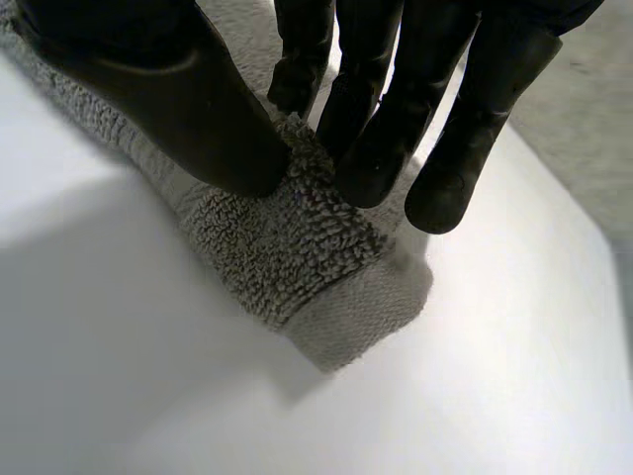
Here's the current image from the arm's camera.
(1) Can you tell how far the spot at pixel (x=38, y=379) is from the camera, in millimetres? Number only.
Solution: 103
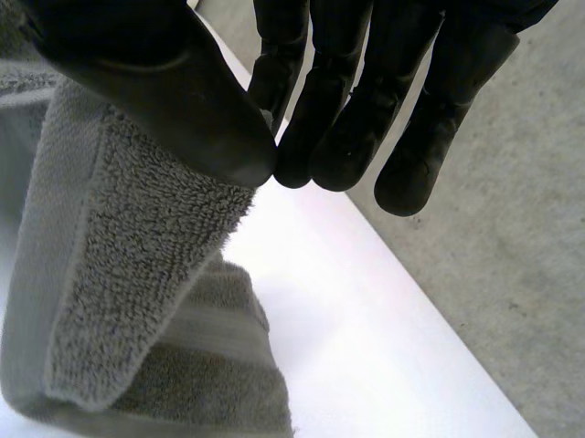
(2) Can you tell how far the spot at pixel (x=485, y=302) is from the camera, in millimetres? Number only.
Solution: 598
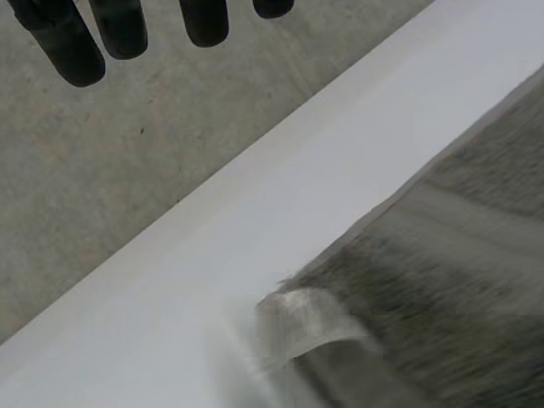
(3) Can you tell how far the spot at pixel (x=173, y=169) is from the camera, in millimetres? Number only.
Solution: 676
